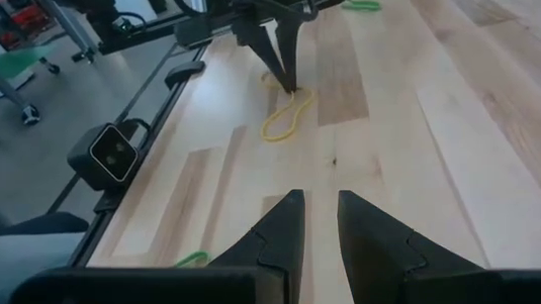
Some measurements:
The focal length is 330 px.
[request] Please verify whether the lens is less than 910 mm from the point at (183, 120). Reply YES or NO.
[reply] YES.
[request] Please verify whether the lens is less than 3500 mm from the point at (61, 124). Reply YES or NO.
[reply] YES.
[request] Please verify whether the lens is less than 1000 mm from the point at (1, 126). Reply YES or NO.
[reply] NO.
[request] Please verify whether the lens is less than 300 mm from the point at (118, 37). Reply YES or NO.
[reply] NO.
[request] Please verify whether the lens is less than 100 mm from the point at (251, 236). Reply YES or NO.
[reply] YES.
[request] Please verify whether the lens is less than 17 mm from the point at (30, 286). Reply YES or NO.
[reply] NO.
